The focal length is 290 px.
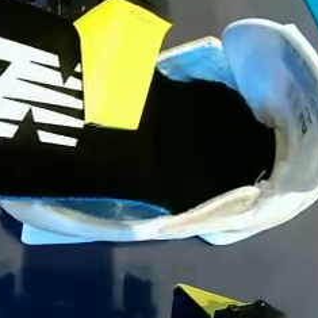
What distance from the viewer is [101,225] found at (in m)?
0.124

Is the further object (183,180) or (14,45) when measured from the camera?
(183,180)

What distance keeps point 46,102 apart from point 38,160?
1.6cm

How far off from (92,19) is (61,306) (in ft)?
0.644

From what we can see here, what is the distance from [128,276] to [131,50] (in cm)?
17.7

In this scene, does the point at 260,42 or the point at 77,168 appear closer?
the point at 77,168

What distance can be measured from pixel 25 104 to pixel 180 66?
9.9 cm

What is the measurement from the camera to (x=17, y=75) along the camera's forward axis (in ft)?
0.211

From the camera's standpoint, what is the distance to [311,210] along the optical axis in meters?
0.273

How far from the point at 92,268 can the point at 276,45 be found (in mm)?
189

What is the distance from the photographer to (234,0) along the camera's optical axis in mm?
324

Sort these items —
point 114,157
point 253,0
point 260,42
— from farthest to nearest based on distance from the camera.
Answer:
point 253,0, point 260,42, point 114,157

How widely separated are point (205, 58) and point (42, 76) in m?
0.095

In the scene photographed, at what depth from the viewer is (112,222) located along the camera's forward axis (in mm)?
125

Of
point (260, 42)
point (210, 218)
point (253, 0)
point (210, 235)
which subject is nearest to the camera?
point (260, 42)

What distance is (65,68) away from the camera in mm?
76

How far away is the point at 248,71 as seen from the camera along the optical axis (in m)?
0.132

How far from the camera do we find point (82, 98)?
7.9 cm

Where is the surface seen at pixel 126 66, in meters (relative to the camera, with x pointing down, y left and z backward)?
(-0.027, 0.008, -0.080)

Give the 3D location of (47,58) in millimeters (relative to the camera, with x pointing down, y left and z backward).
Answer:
(-29, 29, -72)

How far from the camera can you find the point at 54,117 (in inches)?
2.82

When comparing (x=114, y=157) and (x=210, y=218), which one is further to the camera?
(x=210, y=218)

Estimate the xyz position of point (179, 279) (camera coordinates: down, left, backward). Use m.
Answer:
(0.096, -0.021, -0.218)
